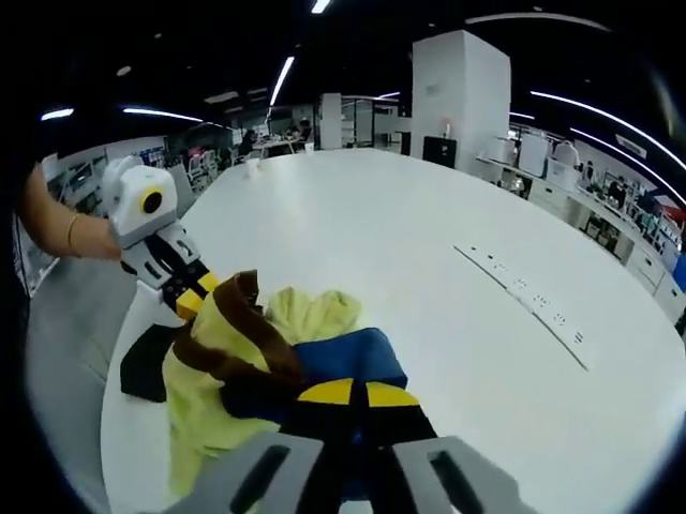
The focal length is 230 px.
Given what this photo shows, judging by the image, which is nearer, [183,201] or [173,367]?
[173,367]

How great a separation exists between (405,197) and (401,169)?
15.40 inches

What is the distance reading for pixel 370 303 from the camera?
0.255 m

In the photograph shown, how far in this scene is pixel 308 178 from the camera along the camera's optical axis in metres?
0.757

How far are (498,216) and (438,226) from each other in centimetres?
21.5

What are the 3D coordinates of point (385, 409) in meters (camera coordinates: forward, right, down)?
(0.080, 0.013, 0.055)

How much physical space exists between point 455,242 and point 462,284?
0.376 feet

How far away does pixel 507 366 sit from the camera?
17.4cm

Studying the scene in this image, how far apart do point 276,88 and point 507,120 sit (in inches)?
203.97

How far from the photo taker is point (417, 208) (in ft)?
1.595

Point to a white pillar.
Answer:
[462,90]

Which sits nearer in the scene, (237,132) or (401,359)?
(401,359)

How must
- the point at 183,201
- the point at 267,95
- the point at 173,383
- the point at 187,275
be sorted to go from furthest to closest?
1. the point at 267,95
2. the point at 183,201
3. the point at 187,275
4. the point at 173,383

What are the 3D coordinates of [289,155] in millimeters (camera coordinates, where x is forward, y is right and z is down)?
(1425, -463, -858)

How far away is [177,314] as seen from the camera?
0.506 ft

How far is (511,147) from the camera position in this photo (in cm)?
168.6

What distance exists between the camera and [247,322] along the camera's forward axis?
5.01 inches

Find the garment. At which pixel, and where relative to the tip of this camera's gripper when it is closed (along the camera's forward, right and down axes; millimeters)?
[232, 369], offset (-14, -85, 2)

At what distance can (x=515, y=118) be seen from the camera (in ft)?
10.520
